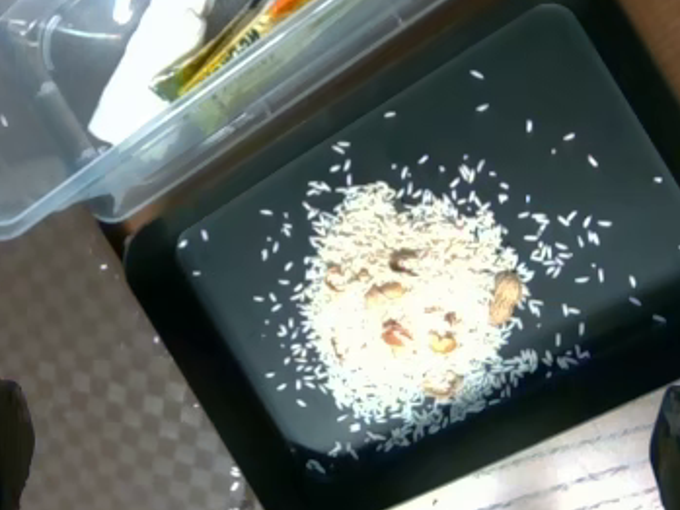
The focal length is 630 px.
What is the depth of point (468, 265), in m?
0.326
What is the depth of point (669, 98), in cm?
28.3
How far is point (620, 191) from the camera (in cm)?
30.6
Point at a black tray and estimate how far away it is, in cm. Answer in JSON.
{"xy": [544, 59], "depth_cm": 30.6}
